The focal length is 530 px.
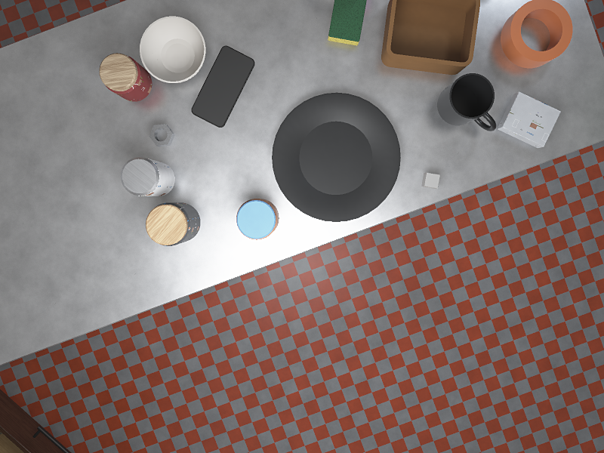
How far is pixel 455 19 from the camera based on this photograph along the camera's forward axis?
3.307 ft

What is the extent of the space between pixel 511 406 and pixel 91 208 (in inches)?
55.64

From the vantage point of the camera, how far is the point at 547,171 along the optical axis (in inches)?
65.80

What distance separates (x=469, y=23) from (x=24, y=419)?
1.551 meters

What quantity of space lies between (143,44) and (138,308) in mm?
496

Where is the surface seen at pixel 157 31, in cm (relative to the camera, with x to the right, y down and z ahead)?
(-26.8, -36.1, 98.5)

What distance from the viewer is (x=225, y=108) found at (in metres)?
1.010

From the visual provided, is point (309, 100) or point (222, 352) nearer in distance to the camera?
point (309, 100)

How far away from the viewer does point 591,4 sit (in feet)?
5.407

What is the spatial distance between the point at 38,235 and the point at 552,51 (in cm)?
102.1

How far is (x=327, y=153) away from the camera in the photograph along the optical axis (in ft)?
3.340

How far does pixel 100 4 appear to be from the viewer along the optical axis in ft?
5.395

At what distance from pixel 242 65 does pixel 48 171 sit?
42.5 centimetres

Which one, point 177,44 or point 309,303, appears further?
point 309,303

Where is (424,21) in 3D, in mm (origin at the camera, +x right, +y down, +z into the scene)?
(232, -388, 1008)

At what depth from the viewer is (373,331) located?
1.693 meters

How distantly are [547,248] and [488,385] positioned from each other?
0.474m

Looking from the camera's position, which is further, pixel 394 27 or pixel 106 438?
pixel 106 438

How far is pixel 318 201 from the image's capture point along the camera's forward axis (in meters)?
1.016

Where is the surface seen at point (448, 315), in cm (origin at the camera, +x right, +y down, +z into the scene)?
(46.7, 28.4, 169.2)

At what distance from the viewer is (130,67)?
3.006 feet
